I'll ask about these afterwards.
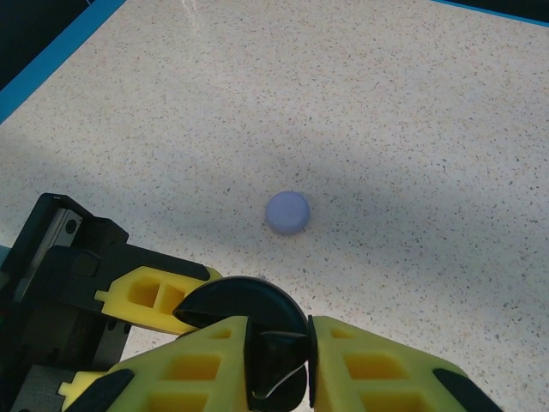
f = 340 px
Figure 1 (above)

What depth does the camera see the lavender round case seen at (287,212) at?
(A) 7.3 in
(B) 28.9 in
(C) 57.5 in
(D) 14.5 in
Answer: D
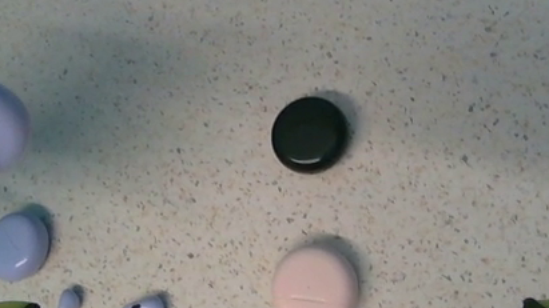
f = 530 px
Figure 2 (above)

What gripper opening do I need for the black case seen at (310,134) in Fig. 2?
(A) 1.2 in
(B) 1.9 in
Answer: B
